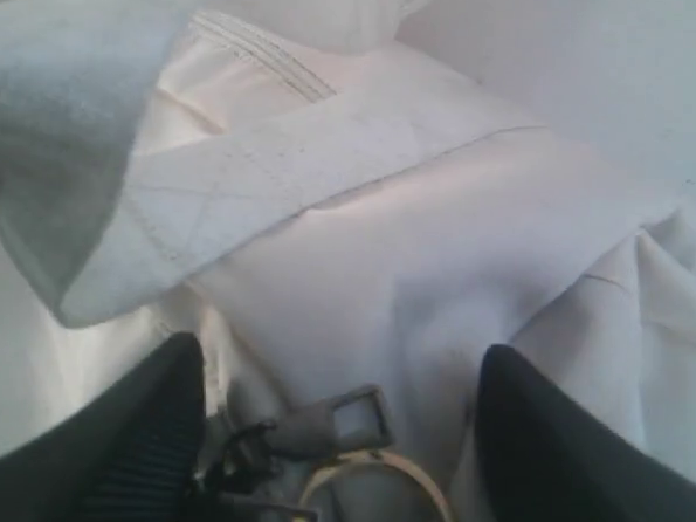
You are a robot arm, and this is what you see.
<question>Is the point at (x=20, y=258) nearer the camera than the point at (x=566, y=492) is?</question>
<answer>No.</answer>
<question>Is the point at (x=633, y=20) nearer the camera than the point at (x=544, y=409) is?</question>
<answer>No.</answer>
<question>Is the point at (x=22, y=47) nearer the camera than the point at (x=428, y=452) is?</question>
<answer>Yes.</answer>
<question>How far is the point at (x=633, y=20) located from the point at (x=20, y=258)? I need it in metres.</question>
<answer>0.228</answer>
<question>How far is the point at (x=34, y=29) from me, looking through this camera? I need it in metres.</question>
<answer>0.085</answer>
<question>What's the length of the vector from the point at (x=34, y=29) to the point at (x=22, y=47)? I need it in metres.</question>
<answer>0.004</answer>
